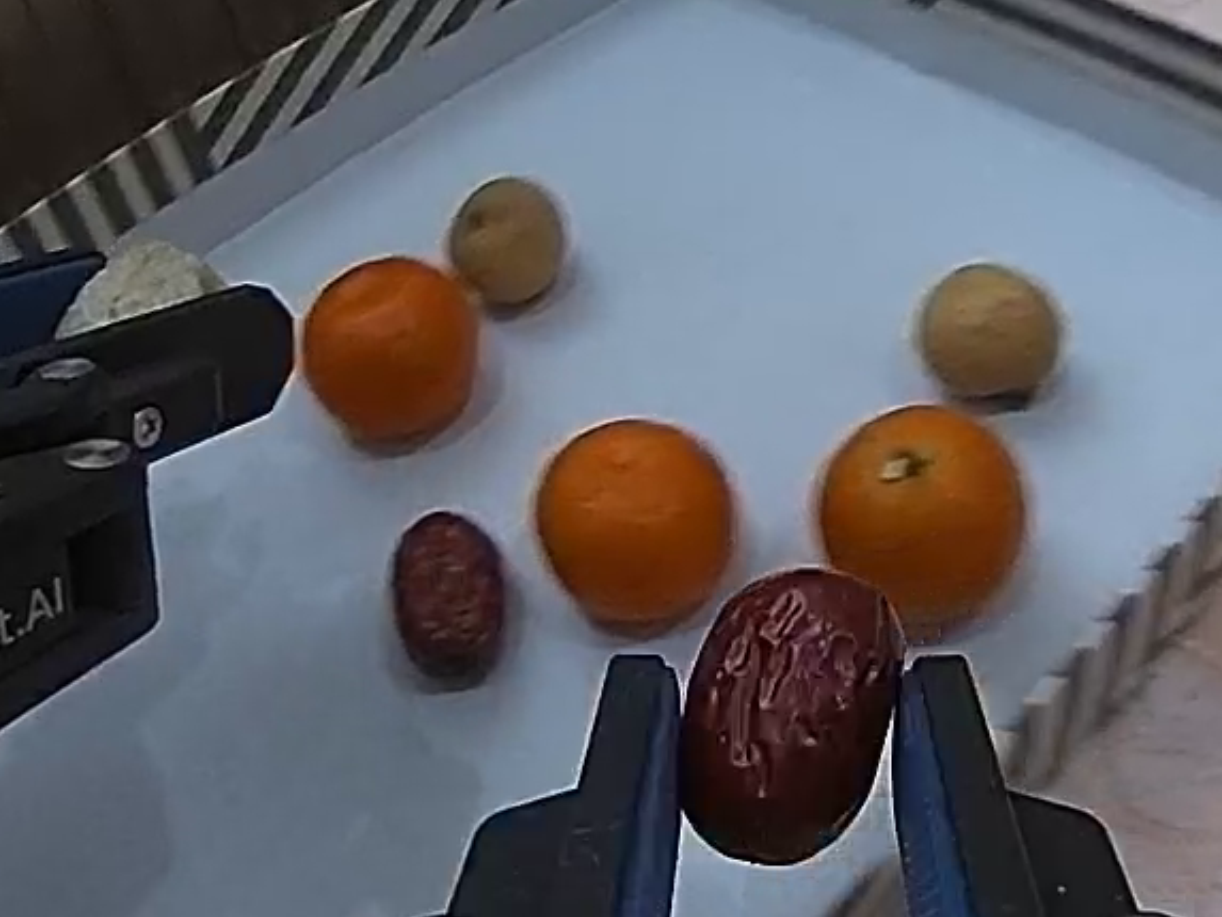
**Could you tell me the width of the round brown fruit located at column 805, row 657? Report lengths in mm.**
I'd say 18 mm.

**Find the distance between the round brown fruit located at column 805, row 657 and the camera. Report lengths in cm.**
Maybe 11 cm.

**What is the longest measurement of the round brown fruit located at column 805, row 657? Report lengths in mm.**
I'd put the round brown fruit located at column 805, row 657 at 27 mm.

